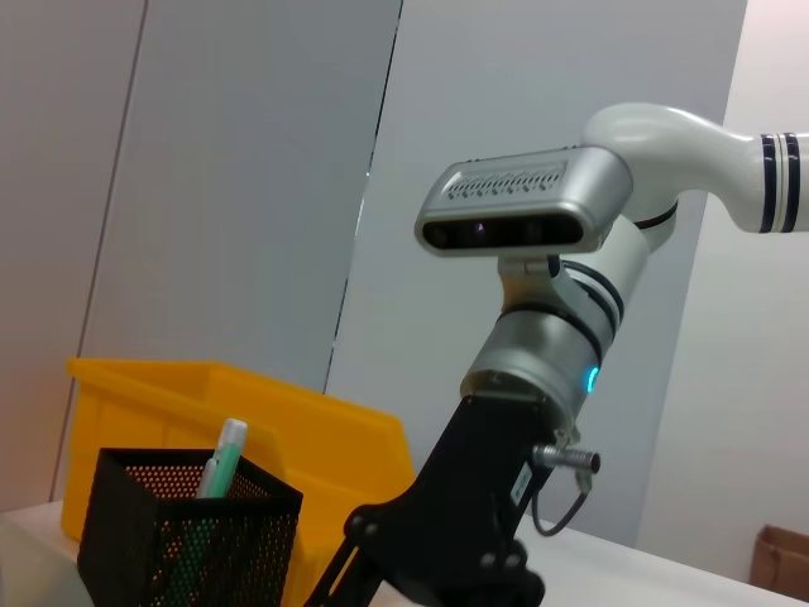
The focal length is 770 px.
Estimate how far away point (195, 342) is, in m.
0.704
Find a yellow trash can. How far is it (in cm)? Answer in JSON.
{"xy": [338, 449], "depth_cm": 55.4}
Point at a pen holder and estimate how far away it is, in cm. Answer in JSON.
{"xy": [158, 546], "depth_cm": 30.9}
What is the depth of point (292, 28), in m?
0.748
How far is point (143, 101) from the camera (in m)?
0.592
